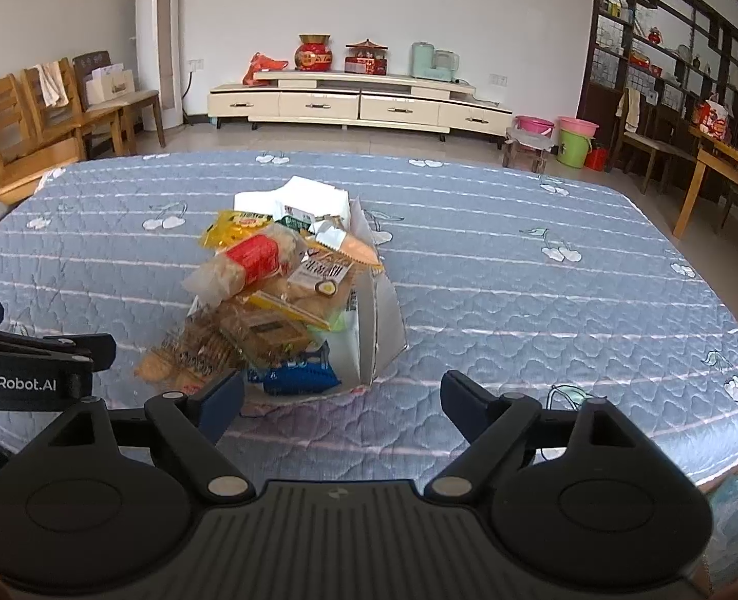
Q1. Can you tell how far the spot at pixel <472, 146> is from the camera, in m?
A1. 2.554

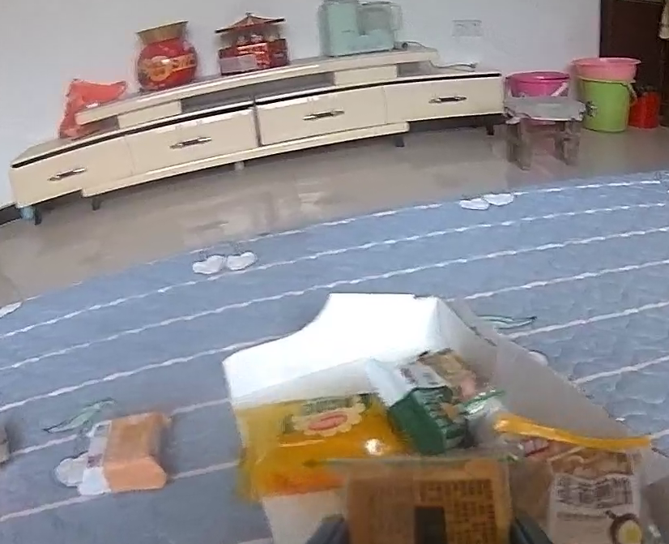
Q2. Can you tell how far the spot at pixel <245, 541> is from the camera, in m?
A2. 0.281

